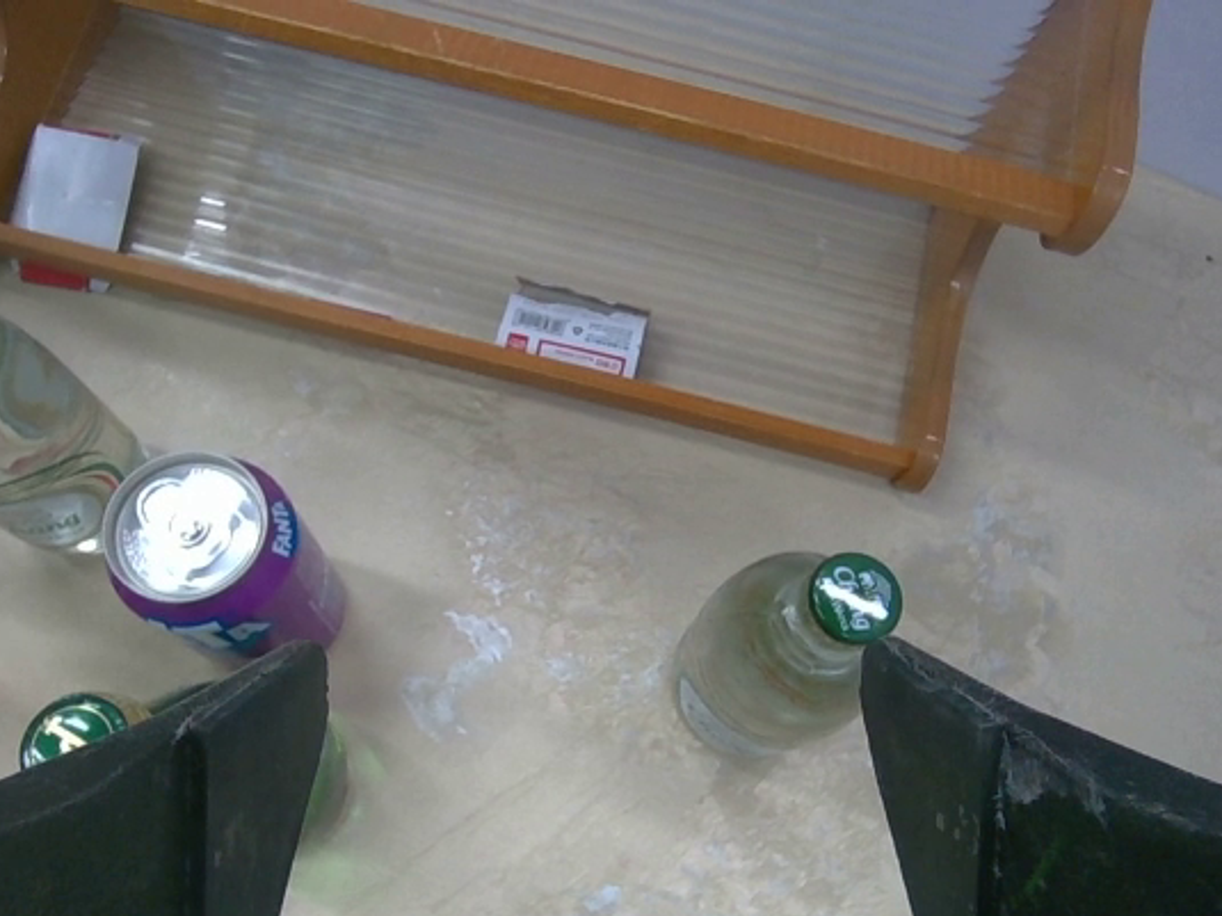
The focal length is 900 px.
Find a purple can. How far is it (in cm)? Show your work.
Pixel: (215, 560)
Edge pixels: (187, 638), (270, 478)
Size in the image = √((270 − 187)² + (638 − 478)²) = 180 px
True size ≈ 6.2 cm
Depth = focal length × true size ÷ size in the image = 900 × 6.2 ÷ 180 = 31.0 cm
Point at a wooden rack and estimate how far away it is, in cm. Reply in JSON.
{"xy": [1033, 183], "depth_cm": 31.0}
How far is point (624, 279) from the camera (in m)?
0.470
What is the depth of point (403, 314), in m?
0.456
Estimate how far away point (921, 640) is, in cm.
42.6
